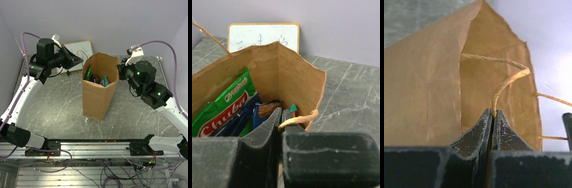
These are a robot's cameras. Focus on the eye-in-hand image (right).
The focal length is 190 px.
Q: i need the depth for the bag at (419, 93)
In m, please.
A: The depth is 0.235 meters.
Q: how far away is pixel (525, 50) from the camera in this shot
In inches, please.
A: It's 13.4 inches away.
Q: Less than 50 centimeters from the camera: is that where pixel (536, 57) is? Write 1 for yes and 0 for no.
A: 0
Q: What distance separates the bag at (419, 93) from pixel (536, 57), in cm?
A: It's about 65.3 centimeters.
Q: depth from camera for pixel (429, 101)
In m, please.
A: I'd say 0.218 meters.
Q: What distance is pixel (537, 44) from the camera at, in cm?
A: The depth is 77.8 centimeters.
